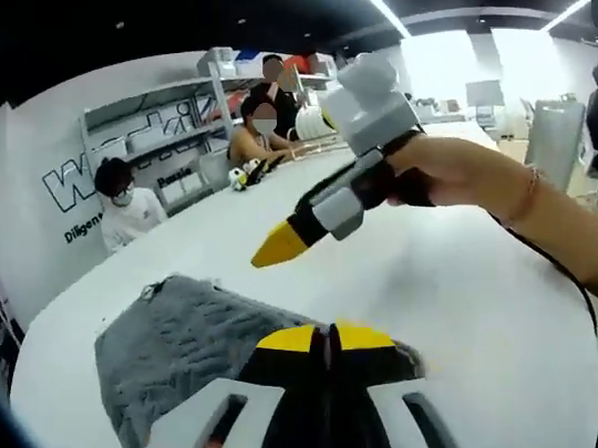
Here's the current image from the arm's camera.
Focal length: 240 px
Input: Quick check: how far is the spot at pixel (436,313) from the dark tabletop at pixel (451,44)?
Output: dark tabletop not visible
Input: Compare the depth of the spot at pixel (224,166) and the white tabletop at pixel (463,288); which is closer to the camera?
Output: the white tabletop at pixel (463,288)
Input: Find which of the spot at pixel (439,71) and the gray towel at pixel (186,343) lies farther from the camera.
Output: the spot at pixel (439,71)
